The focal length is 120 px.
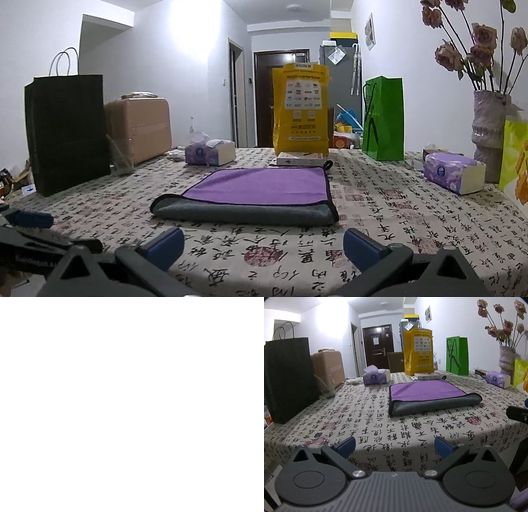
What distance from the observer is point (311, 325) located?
186.2 cm

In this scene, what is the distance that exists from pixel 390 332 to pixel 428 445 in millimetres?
5066

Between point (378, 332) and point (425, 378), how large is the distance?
184.03 inches

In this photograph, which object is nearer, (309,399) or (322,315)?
(309,399)

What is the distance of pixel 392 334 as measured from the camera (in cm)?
429.2

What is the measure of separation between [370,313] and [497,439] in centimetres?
529.2

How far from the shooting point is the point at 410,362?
76.5cm

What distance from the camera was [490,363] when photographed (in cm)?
80.0

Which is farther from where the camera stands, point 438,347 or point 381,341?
point 381,341

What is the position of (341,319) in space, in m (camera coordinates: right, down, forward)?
(-1.371, -2.236, 2.350)

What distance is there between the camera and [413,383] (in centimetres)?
58.3

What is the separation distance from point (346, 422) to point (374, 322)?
5.186 m

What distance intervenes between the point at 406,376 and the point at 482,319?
37.71 inches

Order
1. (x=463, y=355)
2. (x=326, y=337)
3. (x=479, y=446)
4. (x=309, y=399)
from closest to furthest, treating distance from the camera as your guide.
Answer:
(x=479, y=446), (x=309, y=399), (x=463, y=355), (x=326, y=337)

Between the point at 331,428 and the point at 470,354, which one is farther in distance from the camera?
the point at 470,354

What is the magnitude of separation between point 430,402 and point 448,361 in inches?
26.40

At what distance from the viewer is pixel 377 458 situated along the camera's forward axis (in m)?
0.217

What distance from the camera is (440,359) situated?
1996 mm

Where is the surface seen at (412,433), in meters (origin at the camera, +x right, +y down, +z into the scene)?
(0.037, 0.054, 0.250)

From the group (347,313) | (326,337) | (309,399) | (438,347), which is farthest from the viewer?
(347,313)

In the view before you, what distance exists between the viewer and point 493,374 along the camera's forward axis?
0.492 m

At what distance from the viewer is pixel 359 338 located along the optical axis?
13.320ft

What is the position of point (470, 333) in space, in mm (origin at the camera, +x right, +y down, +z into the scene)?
(809, -799, 970)
